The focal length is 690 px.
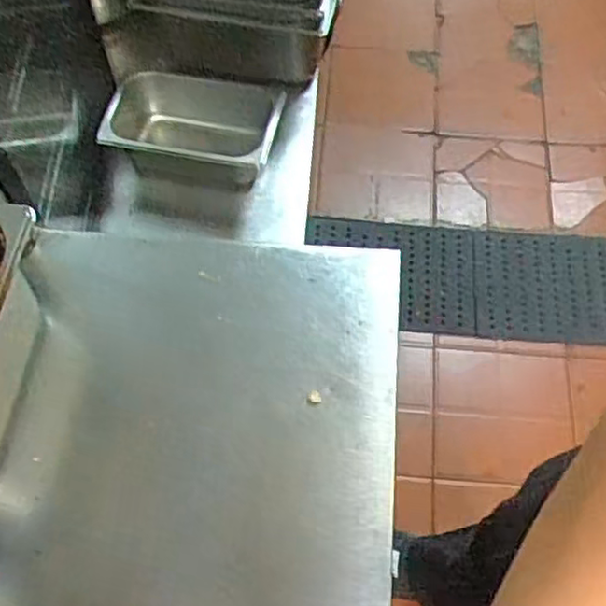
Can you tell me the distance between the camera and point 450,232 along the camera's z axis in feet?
5.686

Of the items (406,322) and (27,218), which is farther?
(406,322)

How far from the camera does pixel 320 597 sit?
60.1 cm

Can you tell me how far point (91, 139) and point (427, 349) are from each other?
0.833 meters

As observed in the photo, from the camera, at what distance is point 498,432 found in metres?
1.447

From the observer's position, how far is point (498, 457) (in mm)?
1420

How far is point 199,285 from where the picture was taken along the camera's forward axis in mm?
746

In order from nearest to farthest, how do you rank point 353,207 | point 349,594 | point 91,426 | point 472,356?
point 349,594 → point 91,426 → point 472,356 → point 353,207

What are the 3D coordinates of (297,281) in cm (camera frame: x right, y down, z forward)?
(-0.6, -2.3, 74.2)

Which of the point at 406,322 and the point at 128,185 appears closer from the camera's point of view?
the point at 128,185

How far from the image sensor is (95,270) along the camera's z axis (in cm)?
77.2

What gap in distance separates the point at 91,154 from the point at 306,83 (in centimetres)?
38.3

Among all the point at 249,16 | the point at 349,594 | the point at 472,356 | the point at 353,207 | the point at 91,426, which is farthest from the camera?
the point at 353,207

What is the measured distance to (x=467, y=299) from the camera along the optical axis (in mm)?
1666

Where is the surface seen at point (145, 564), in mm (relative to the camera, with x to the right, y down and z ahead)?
(-144, 238, 625)

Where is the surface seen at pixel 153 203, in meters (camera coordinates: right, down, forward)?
(-0.236, -0.158, 1.094)

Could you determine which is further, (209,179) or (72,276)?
(209,179)

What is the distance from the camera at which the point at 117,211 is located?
106.7 cm

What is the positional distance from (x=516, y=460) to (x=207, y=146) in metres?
0.882

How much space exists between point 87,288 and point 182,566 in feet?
1.065

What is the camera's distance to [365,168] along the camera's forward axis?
5.672ft

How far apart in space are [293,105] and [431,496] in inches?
31.55

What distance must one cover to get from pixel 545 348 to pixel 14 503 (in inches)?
47.13
